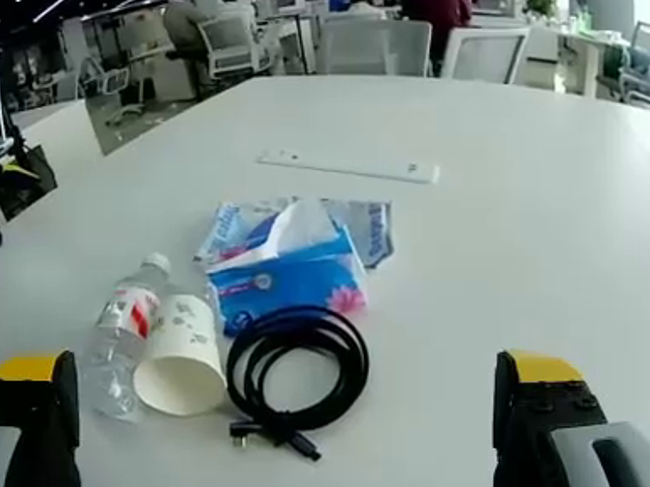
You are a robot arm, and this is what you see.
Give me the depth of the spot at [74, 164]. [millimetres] Roughly 1650 millimetres.
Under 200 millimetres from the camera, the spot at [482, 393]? No.
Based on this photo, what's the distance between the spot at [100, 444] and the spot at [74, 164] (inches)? Roughly 78.2 inches.
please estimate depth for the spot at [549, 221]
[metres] Roughly 0.398 metres.
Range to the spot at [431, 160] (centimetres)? Roughly 54.5 centimetres.
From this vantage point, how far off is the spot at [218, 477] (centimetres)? Roughly 21.5 centimetres.
